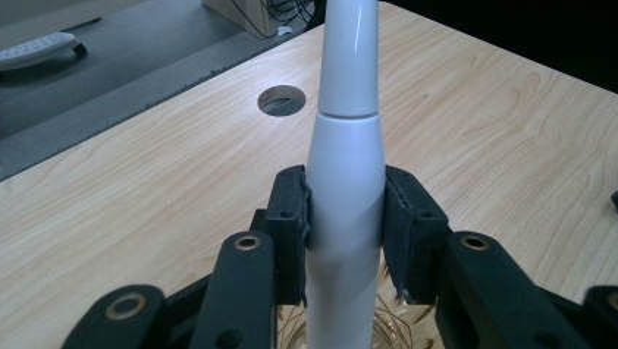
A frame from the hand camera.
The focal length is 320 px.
<question>I'm wondering how far the spot at pixel (215, 210) is from the spot at pixel (322, 150). (Unit: cm)</question>
<answer>18.1 cm</answer>
<question>Quick one: the spot at pixel (184, 101) or the spot at pixel (215, 210), which is farther out from the camera?</question>
<answer>the spot at pixel (184, 101)</answer>
<question>Tell me if the spot at pixel (404, 144) is beyond 40 cm from the camera. Return a boolean.</question>
<answer>false</answer>
